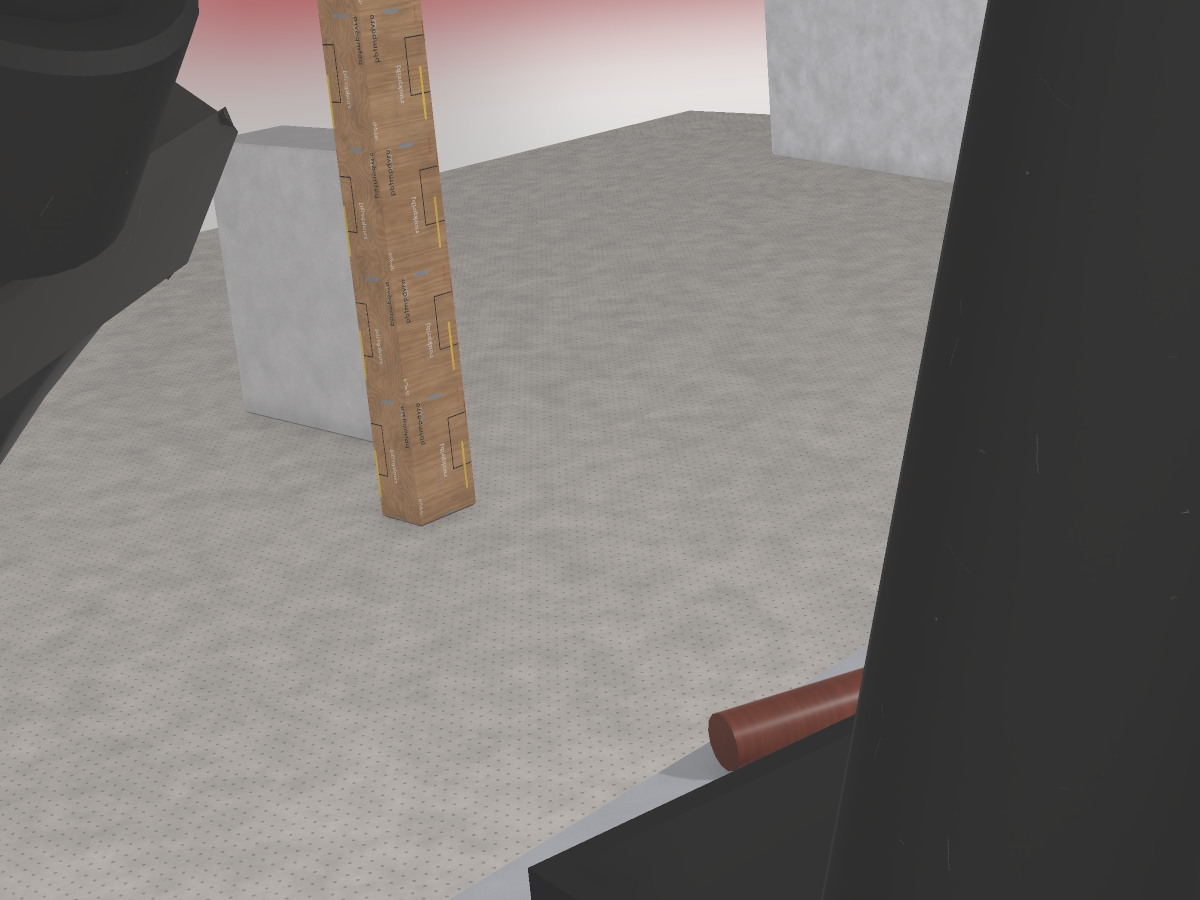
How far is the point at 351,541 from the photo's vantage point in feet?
9.188

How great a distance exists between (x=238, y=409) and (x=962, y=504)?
3.407 meters

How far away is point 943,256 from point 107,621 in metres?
2.502

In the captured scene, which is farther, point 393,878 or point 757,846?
point 393,878

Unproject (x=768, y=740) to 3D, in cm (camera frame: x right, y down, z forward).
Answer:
(6.9, 11.9, 76.5)

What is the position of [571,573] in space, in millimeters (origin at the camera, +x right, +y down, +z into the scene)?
(-40, 172, 2607)

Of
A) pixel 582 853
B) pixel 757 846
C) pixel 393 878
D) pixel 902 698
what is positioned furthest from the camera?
pixel 393 878

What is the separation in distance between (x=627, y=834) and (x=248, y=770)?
169.7 centimetres

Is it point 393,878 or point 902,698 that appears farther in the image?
point 393,878

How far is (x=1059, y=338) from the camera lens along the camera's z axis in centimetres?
18.2

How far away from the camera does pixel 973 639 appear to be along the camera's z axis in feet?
0.656

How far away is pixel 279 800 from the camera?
2.049 meters

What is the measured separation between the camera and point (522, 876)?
70.9 centimetres

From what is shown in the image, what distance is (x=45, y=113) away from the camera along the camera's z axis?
330 millimetres

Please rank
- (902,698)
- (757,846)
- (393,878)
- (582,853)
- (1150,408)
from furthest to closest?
1. (393,878)
2. (757,846)
3. (582,853)
4. (902,698)
5. (1150,408)

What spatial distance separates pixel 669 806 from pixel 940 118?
4.699m

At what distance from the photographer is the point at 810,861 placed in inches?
21.27

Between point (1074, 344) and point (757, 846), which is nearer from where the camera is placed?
point (1074, 344)

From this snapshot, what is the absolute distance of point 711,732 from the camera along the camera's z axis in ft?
2.552

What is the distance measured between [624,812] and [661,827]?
0.252 metres

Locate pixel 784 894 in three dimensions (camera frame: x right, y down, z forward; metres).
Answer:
(0.053, 0.128, 0.536)

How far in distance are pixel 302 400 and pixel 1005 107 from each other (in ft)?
10.600

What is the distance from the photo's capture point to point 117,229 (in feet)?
1.229
